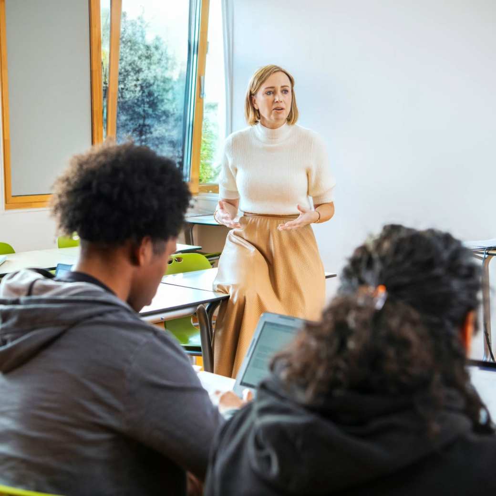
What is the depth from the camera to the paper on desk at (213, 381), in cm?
176.0
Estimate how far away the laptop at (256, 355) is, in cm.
168.4
